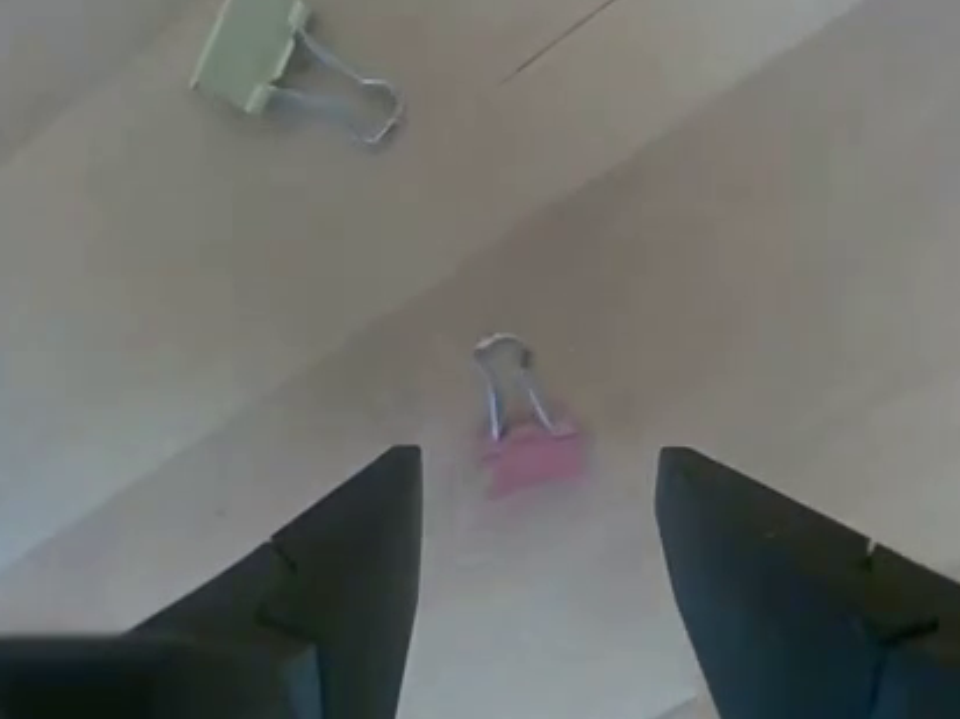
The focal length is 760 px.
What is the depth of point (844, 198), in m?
0.107
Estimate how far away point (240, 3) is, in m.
0.090
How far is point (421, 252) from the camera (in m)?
0.107
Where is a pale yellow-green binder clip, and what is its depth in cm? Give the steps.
Location: (256, 36)
Edges: (214, 27), (403, 113)
Span in the image = sqrt((403 - 214)^2 + (113 - 27)^2) = 208 px
Real span: about 2.5 cm
Depth = focal length * real span / span in the image = 760 * 2.5 / 208 = 9.1 cm
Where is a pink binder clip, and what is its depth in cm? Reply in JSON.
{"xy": [531, 443], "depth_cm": 12.0}
